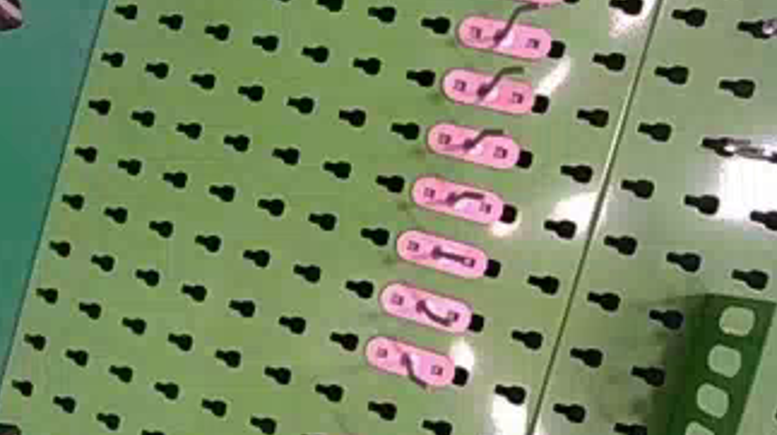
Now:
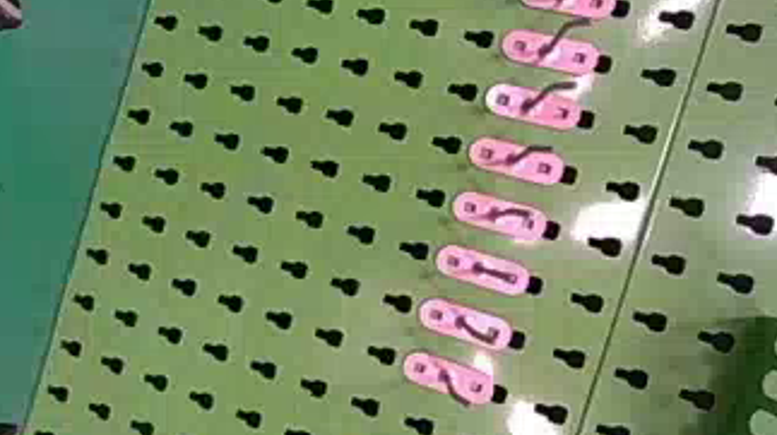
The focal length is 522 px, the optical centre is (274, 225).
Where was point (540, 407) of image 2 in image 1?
[499, 388]
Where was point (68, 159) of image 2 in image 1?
[27, 150]
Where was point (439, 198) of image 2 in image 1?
[398, 183]
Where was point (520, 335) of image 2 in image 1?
[479, 317]
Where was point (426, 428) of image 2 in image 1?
[389, 412]
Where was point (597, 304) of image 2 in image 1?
[553, 285]
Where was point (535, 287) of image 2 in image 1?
[493, 270]
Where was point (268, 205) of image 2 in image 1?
[229, 194]
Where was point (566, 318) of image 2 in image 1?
[523, 300]
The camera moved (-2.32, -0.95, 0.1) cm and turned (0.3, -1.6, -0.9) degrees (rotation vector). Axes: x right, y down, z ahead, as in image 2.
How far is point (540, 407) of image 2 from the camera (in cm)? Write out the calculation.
In image 1: (499, 388)
Lens distortion: small
Corrected for the turn = (499, 388) rotated by (-0.3, 1.6, 0.9) degrees = (514, 397)
Disparity in x = 514 - 540 = -26 px
Pixels from centre = 514 - 274 = 240 px
Depth = (focal length · move right - pixels from centre · move ahead) / disparity = (522 · (-2.32) - 240 · 0.1) / (-26) = (-1211.04 - 24) / (-26) = -1235.04 / (-26) = 47.5 cm
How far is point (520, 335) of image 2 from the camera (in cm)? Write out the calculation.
In image 1: (479, 317)
Lens distortion: small
Corrected for the turn = (479, 317) rotated by (-0.3, 1.6, 0.9) degrees = (495, 324)
Disparity in x = 495 - 520 = -25 px
Pixels from centre = 495 - 274 = 221 px
Depth = (focal length · move right - pixels from centre · move ahead) / disparity = (522 · (-2.32) - 221 · 0.1) / (-25) = (-1211.04 - 22.1) / (-25) = -1233.14 / (-25) = 49.3 cm
